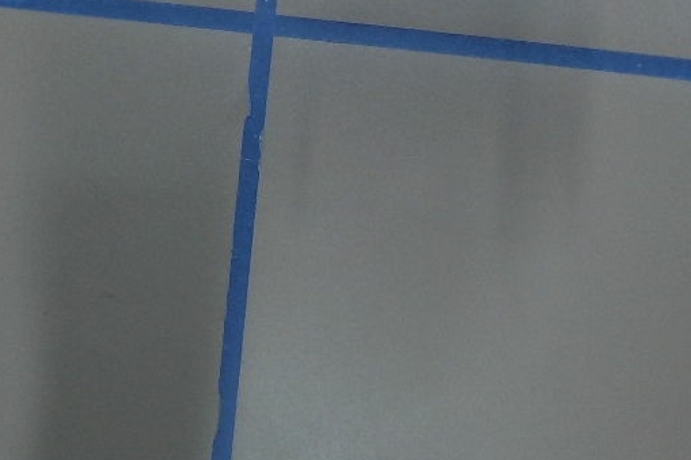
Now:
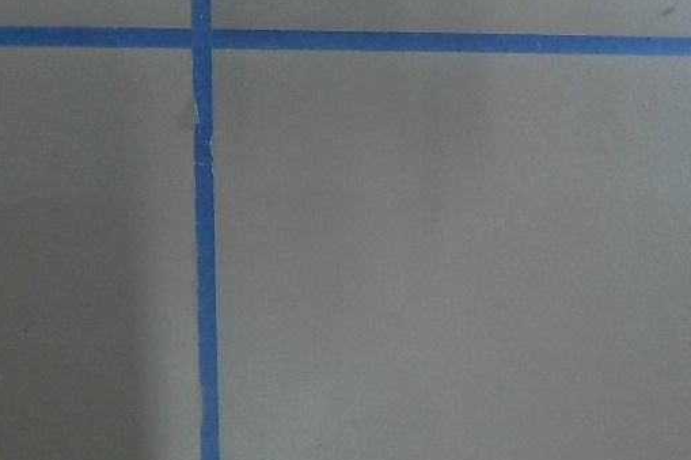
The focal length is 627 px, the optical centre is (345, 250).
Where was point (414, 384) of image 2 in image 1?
[451, 427]
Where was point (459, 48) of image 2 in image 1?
[547, 60]
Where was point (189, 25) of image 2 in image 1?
[252, 8]
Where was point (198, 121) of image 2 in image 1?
[250, 113]
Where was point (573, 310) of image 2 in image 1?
[642, 369]
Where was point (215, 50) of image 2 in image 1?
[276, 38]
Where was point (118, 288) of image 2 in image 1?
[145, 281]
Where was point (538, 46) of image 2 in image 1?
[638, 67]
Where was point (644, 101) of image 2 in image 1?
out of view
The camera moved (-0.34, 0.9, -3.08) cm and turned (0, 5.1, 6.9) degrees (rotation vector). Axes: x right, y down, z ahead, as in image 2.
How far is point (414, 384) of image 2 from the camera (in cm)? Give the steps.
In image 1: (451, 427)
Lens distortion: small
Corrected for the turn = (451, 427) rotated by (0, -5.1, -6.9) degrees = (415, 414)
Parallax in y = 414 − 384 = 30 px
Pixels from centre = 414 − 250 = 164 px
Depth = (focal length × move down − pixels from centre × move ahead) ÷ parallax = (627 × 0.9 − 164 × (-3.08)) ÷ 30 = (564.3 − (-505.12)) ÷ 30 = 1069.42 ÷ 30 = 35.6 cm
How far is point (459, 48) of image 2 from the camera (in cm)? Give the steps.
In image 1: (547, 60)
Lens distortion: small
Corrected for the turn = (547, 60) rotated by (0, -5.1, -6.9) degrees = (464, 45)
Parallax in x = 464 − 459 = 5 px, too small to triangulate
Depth by eye ≈ 33.7 cm
